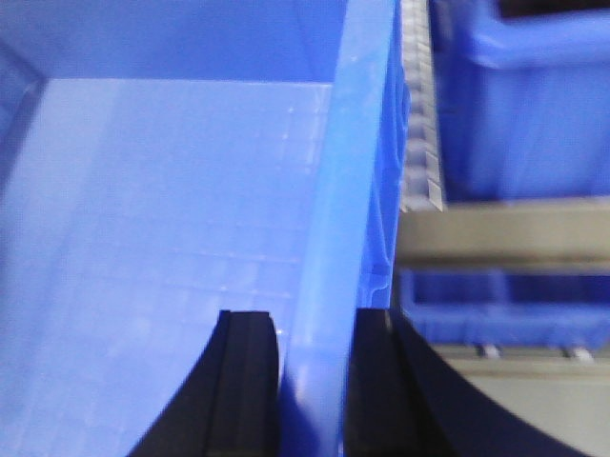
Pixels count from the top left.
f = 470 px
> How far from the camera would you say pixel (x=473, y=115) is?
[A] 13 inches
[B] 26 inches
[A] 13 inches
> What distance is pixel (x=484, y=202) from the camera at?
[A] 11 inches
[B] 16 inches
[B] 16 inches
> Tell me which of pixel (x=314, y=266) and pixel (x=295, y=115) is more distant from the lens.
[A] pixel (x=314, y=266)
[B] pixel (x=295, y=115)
[B] pixel (x=295, y=115)
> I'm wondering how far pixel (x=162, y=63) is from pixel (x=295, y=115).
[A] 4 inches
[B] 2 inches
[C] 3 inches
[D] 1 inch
[A] 4 inches
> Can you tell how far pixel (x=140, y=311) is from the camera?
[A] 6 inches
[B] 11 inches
[B] 11 inches
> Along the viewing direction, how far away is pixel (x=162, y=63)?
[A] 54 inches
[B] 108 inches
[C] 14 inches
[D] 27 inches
[C] 14 inches
